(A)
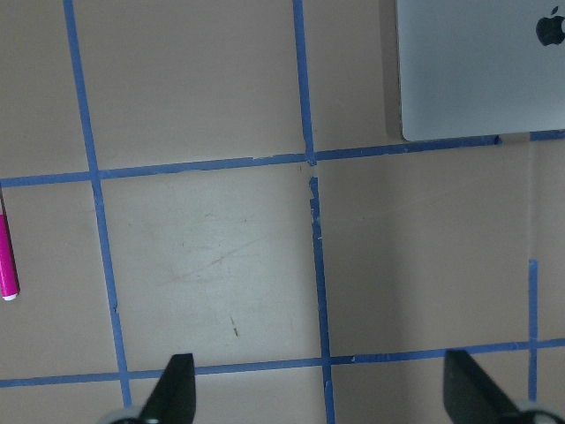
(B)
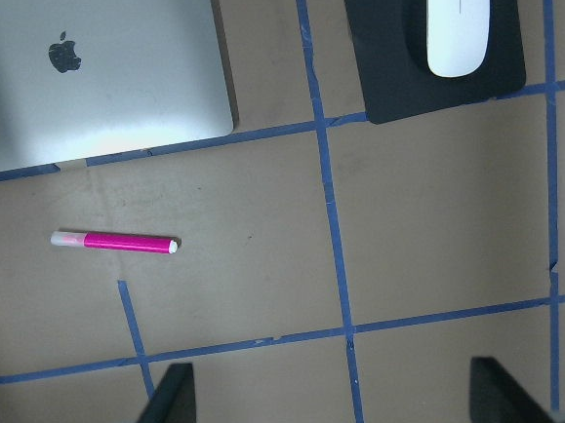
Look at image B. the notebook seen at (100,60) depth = 45.4 centimeters
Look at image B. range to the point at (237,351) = 54.0 centimeters
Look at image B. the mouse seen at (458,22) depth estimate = 42.3 centimeters
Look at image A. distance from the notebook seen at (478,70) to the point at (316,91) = 16.9 centimeters
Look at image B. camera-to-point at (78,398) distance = 56.2 centimeters
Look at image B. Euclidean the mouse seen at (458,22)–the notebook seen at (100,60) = 35.1 centimeters
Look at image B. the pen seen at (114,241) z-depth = 50.1 centimeters
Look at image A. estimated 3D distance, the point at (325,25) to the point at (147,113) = 21.2 centimeters
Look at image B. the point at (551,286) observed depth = 51.0 centimeters
